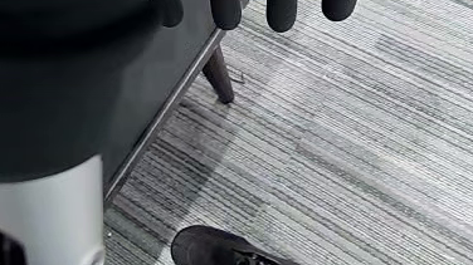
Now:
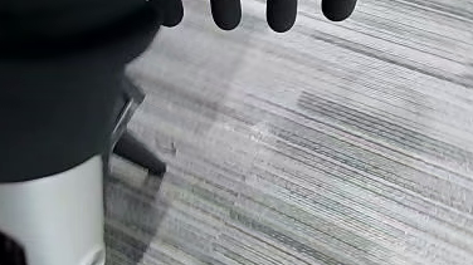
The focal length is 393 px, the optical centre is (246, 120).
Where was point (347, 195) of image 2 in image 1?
[421, 142]
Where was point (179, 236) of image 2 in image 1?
[243, 165]
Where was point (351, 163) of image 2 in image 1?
[427, 112]
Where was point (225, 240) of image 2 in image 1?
[290, 173]
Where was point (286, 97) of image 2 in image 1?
[363, 38]
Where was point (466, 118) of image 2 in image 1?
out of view
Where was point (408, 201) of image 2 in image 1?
out of view
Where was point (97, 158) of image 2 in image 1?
on the gripper
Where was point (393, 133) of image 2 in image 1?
out of view
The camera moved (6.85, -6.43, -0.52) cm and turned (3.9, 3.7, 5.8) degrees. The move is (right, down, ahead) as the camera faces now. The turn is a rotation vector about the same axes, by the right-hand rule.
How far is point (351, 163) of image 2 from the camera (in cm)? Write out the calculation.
Match in image 1: (427, 112)
Lens distortion: small
Without the rotation = (427, 112) rotated by (-3.9, -3.7, -5.8) degrees = (397, 122)
Shift in x = 397 - 351 = 46 px
Pixels from centre = 397 - 246 = 151 px
Depth = (focal length * move right - pixels from centre * move ahead) / shift = (393 * 6.85 - 151 * (-0.52)) / 46 = (2692.05 - (-78.52)) / 46 = 2770.57 / 46 = 60.2 cm
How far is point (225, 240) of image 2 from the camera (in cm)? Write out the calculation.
Match in image 1: (290, 173)
Lens distortion: small
Without the rotation = (290, 173) rotated by (-3.9, -3.7, -5.8) degrees = (271, 197)
Shift in x = 271 - 225 = 46 px
Pixels from centre = 271 - 246 = 25 px
Depth = (focal length * move right - pixels from centre * move ahead) / shift = (393 * 6.85 - 25 * (-0.52)) / 46 = (2692.05 - (-13)) / 46 = 2705.05 / 46 = 58.8 cm
